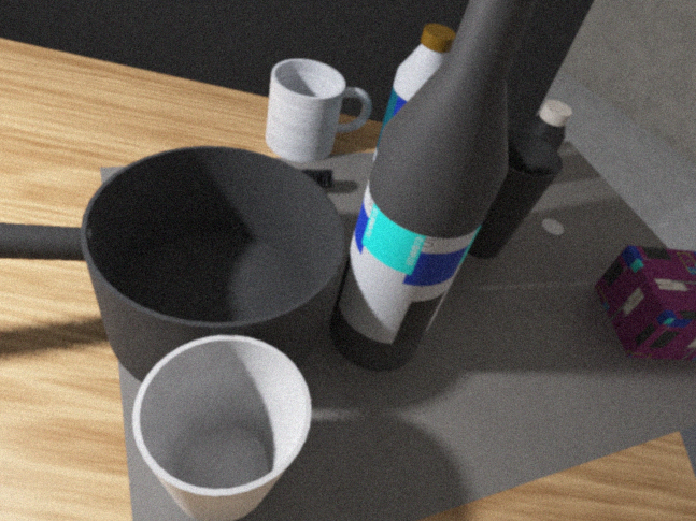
What's the distance to the box at (683, 305) from the camera position? (Unit: meters)
Answer:
approx. 0.453 m
Next, the distance between the cup at (222, 423) and the mug at (304, 116). (Unit: meters)
Answer:
approx. 0.309 m
What distance separates the pot at (176, 251) from the camera? (Unit: meters)
Answer:
approx. 0.464 m
